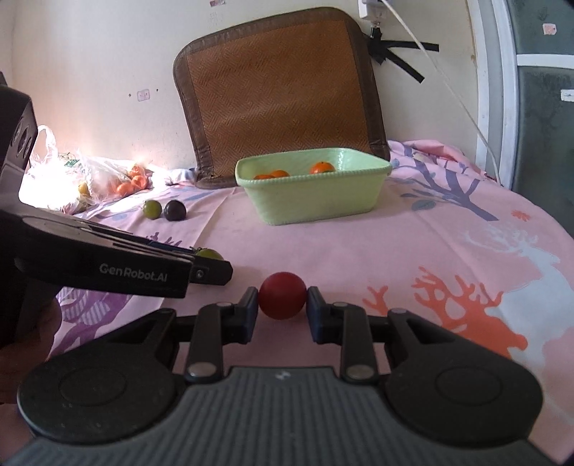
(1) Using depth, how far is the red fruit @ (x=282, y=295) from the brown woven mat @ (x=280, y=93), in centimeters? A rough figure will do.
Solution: 40
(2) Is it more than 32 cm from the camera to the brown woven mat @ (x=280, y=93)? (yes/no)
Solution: yes
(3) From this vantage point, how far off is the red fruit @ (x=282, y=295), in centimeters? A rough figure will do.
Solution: 12
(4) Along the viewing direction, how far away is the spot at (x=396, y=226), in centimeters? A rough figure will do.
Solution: 23
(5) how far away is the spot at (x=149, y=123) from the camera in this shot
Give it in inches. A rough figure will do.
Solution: 19
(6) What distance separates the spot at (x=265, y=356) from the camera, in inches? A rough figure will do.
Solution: 5
